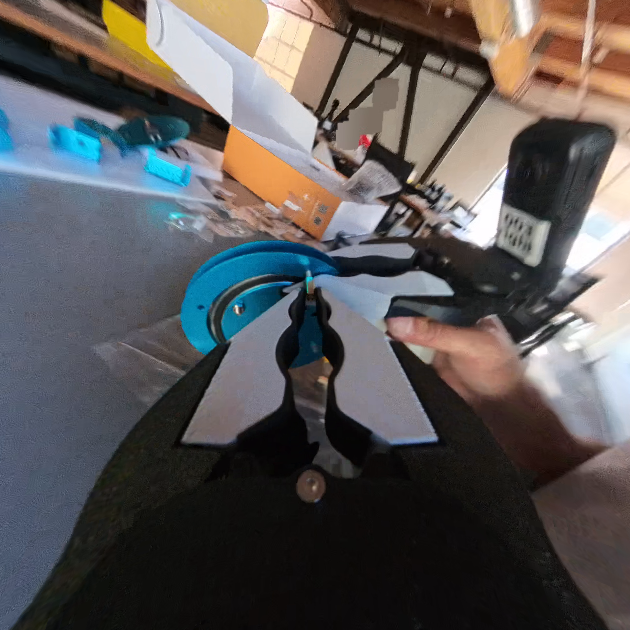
**What's the length of the vector from the disc assembly @ (x=211, y=286) to the orange box @ (x=279, y=177)? Give it in centimeters. Number only.**
43.9

**From the camera's viewpoint, is the point at (x=276, y=409) closer in than the orange box @ (x=279, y=177)? (yes/no)**
Yes.

**the depth at the point at (x=430, y=254)? Give it in centimeters. Number only.**
19.3

**For this image, determine the depth of the point at (x=466, y=253). Give it in centimeters. Number only.**
19.0

**How far off is the disc assembly @ (x=211, y=286) from whoever took this picture? Give it in centimeters. Number only.**
15.5

**Depth-wise, which is further back, the point at (x=221, y=95) or the point at (x=503, y=81)?**
point at (x=503, y=81)

**If you stretched a string from the point at (x=503, y=81) straight to the point at (x=276, y=409), how long would it be? Give it in centimeters. Number only.**
634.8

